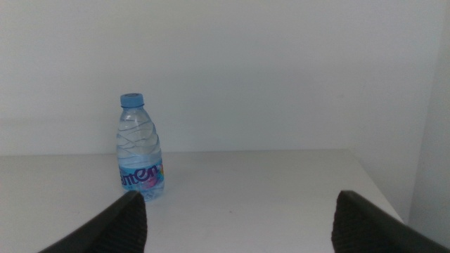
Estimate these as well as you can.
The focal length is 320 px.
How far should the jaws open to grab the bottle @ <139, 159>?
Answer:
The width of the bottle @ <139, 159> is 0.06 metres.
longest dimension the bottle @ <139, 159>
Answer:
The overall length of the bottle @ <139, 159> works out to 0.16 metres.
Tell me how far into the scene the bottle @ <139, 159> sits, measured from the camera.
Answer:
Along the camera's viewing axis, the bottle @ <139, 159> is 0.47 metres out.
